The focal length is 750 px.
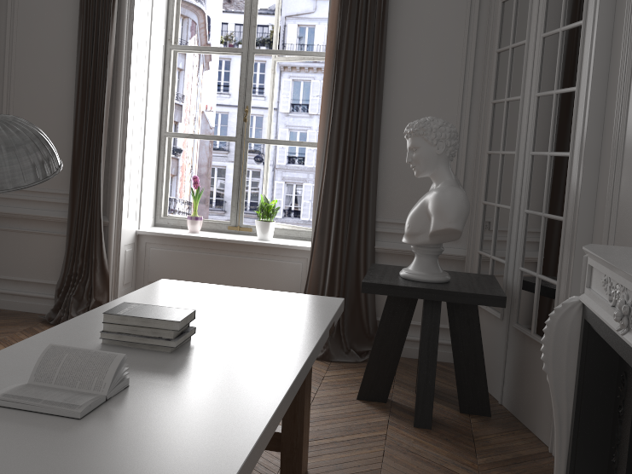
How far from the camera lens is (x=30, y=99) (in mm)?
5766

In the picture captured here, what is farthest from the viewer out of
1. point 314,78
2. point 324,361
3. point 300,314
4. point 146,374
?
point 314,78

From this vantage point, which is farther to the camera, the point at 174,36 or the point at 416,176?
the point at 174,36

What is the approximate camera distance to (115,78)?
563 centimetres

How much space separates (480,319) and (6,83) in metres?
3.99

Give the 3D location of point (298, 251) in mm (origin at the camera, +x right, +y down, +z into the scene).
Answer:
(-135, 116, 5931)

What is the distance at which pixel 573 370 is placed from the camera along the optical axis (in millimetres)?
2901

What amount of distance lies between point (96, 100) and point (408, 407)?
319 centimetres

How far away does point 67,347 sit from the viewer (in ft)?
6.66

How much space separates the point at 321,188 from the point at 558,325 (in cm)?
267

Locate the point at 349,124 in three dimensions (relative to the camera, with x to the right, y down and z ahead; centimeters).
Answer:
(24, -80, 533)

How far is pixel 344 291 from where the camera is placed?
536cm

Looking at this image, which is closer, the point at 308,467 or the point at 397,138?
the point at 308,467

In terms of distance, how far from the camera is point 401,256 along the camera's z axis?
215 inches

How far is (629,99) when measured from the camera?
3.46 meters

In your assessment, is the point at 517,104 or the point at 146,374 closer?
the point at 146,374

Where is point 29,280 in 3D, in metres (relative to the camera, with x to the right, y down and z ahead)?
(-2.27, 0.35, 5.89)

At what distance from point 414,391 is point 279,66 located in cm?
533

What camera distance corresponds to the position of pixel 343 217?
5.31m

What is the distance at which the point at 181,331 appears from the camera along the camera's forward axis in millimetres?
2490

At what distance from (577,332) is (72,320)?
187 centimetres

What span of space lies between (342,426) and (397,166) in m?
2.09

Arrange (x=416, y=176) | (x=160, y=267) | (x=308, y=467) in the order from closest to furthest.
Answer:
(x=308, y=467) → (x=416, y=176) → (x=160, y=267)
